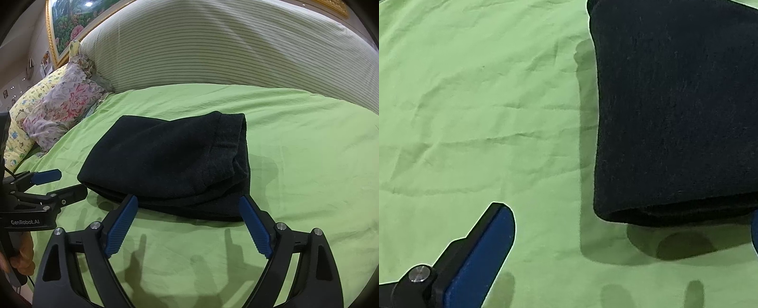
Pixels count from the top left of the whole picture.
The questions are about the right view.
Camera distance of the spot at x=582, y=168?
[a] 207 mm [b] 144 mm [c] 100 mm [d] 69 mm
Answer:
a
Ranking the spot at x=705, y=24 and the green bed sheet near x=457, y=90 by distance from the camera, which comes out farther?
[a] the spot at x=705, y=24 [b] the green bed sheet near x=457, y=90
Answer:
b
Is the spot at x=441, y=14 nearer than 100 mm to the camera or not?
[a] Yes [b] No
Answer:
b
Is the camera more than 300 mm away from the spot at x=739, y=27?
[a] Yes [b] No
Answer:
b
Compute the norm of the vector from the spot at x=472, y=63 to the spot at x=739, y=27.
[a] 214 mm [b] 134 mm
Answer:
a
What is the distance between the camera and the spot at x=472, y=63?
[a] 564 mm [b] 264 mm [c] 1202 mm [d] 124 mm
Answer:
b
